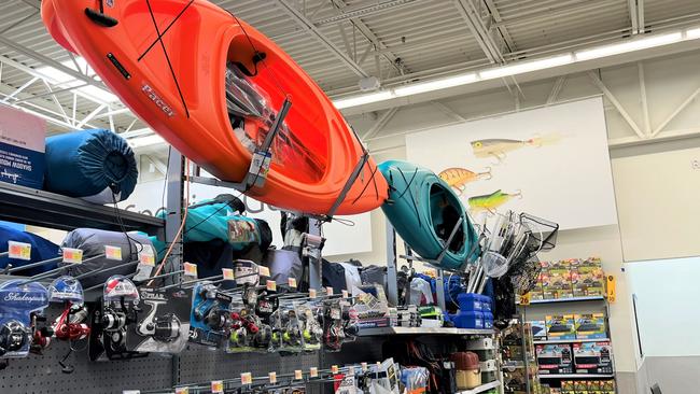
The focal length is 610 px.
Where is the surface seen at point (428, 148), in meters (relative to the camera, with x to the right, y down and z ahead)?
(1.23, -0.77, 9.66)

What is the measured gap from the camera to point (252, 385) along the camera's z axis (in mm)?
2223

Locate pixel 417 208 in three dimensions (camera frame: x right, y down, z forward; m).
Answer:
(0.37, 0.06, 3.39)

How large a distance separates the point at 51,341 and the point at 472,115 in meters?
8.90

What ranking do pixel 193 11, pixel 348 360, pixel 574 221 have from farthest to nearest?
pixel 574 221, pixel 348 360, pixel 193 11

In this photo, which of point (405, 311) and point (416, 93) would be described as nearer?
point (405, 311)

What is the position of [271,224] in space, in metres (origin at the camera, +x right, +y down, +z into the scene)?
(-1.29, 0.45, 10.17)

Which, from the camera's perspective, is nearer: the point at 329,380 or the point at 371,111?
the point at 329,380

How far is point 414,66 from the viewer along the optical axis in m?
9.48

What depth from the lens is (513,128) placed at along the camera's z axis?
9141 millimetres

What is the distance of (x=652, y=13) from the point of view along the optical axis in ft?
26.9

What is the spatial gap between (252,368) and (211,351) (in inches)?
10.9

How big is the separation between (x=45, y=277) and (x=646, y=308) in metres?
8.98

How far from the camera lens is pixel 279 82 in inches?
96.4

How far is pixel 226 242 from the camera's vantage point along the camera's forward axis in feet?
8.84

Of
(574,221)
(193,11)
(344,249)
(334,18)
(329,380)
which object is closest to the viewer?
(193,11)

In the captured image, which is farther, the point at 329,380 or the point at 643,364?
the point at 643,364

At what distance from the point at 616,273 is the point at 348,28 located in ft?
16.2

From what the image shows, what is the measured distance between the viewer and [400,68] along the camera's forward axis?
30.7 feet

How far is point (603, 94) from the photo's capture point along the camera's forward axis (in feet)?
29.7

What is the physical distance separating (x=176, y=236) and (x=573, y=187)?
737cm

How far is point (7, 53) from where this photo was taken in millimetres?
8336

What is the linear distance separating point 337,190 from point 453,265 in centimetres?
172
